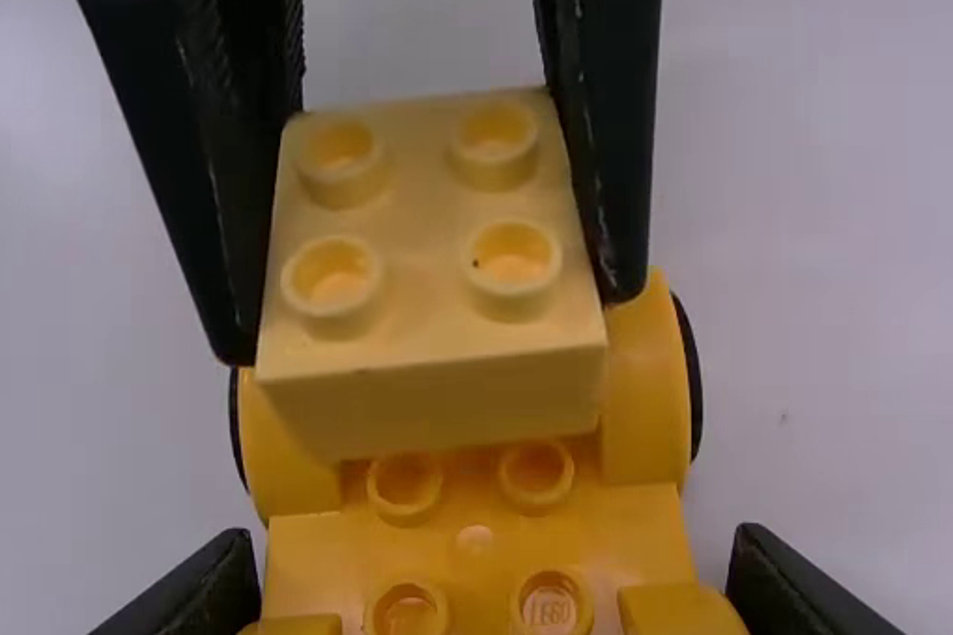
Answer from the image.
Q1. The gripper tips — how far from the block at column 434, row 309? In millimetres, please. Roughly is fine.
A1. ~42 mm

